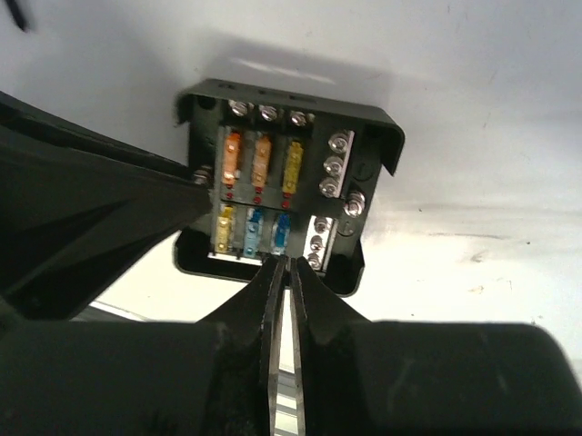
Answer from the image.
Query: In which lateral direction, left or right, does the blue fuse at (253, 232) sit relative to the gripper?
Result: Left.
Query: How far must the end effector move forward until its tips are level with the blue fuse at (253, 232)?
Result: 0.020 metres.
Query: What about the small yellow fuse at (296, 152), within 0.09 metres of the jaw tips? (yes/no)
Result: Yes.
